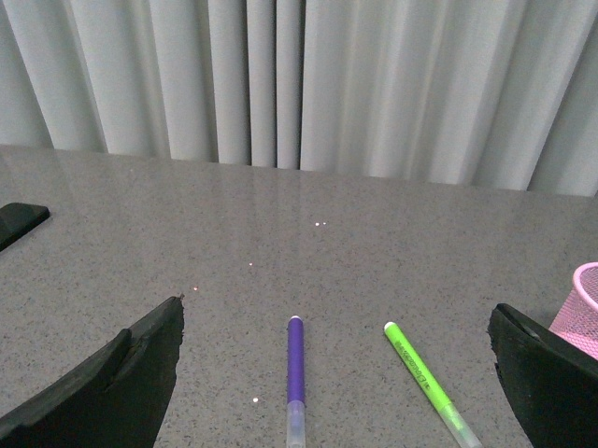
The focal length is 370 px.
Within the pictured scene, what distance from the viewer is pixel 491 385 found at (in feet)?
1.09

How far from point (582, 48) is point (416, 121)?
256 mm

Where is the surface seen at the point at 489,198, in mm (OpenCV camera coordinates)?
(334, -54, 650)

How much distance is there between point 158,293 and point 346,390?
0.24 m

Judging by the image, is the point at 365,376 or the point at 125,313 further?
the point at 125,313

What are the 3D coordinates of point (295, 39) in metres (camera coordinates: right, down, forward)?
(-0.005, -0.310, 0.607)

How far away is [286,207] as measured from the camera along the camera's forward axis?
0.61 meters

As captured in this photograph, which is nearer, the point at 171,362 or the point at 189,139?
the point at 171,362

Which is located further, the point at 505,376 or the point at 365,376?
the point at 365,376

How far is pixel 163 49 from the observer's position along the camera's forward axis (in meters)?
0.65

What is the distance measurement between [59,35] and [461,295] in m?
0.81

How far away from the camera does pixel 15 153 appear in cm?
80.2

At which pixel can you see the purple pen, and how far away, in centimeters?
[296, 374], 33.1 centimeters

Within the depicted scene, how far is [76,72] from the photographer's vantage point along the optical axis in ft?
2.37

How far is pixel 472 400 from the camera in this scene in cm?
31.9

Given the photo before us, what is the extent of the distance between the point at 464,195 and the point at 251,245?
15.57 inches

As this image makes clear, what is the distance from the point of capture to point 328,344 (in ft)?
1.21

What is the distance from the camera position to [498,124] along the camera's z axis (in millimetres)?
659
